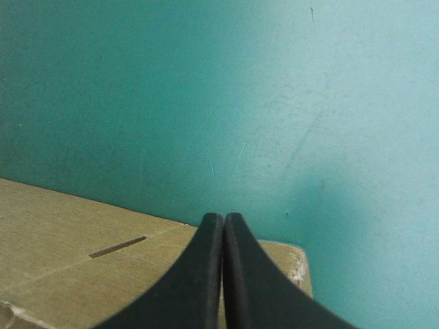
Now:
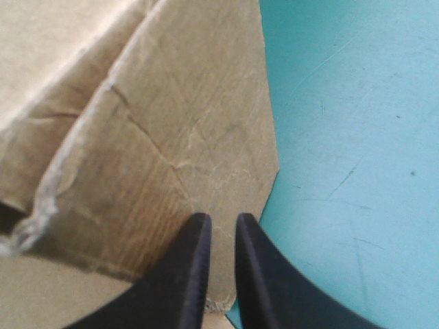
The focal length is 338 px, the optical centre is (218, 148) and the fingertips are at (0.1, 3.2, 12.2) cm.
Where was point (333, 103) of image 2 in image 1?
[218, 164]
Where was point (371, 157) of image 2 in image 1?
[255, 204]
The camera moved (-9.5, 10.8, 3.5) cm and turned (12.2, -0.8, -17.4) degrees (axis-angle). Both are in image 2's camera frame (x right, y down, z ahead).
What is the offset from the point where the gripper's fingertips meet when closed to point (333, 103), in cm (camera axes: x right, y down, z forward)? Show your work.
Same point in image 1: (218, 164)
Lens distortion: small
Corrected for the turn = (218, 164) rotated by (-12.2, 0.8, 17.4) degrees = (207, 237)
Shift in y = 237 - 103 = 134 px
Pixels from centre = 237 - 148 = 89 px
Depth = (focal length * move down - pixels from centre * move ahead) / shift = (338 * 10.8 - 89 * 3.5) / 134 = (3650.4 - 311.5) / 134 = 3338.9 / 134 = 24.9 cm
Right of the camera = (x - centre x) * depth / focal length = (333 - 218) * 24.9 / 338 = 8.5 cm
Down from the camera = (y - centre y) * depth / focal length = (103 - 148) * 24.9 / 338 = -3.3 cm
Offset = (right, down, depth) - fingertips = (8.5, -3.3, 24.9) - (0.1, 3.2, 12.2) = (8.4, -6.5, 12.7) cm
Between the fingers? no
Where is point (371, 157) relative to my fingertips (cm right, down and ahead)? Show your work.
Same point in image 1: (255, 204)
Lens distortion: small
Corrected for the turn = (255, 204) rotated by (-12.2, 0.8, 17.4) degrees = (231, 291)
Shift in x = 231 - 371 = -140 px
Pixels from centre = 231 - 218 = 13 px
Depth = (focal length * move right - pixels from centre * move ahead) / shift = (338 * (-9.5) - 13 * 3.5) / (-140) = (-3211 - 45.5) / (-140) = -3256.5 / (-140) = 23.3 cm
Right of the camera = (x - centre x) * depth / focal length = (371 - 218) * 23.3 / 338 = 10.5 cm
Down from the camera = (y - centre y) * depth / focal length = (157 - 148) * 23.3 / 338 = 0.6 cm
Offset = (right, down, depth) - fingertips = (10.5, 0.6, 23.3) - (0.1, 3.2, 12.2) = (10.4, -2.6, 11.1) cm
Between the fingers? no
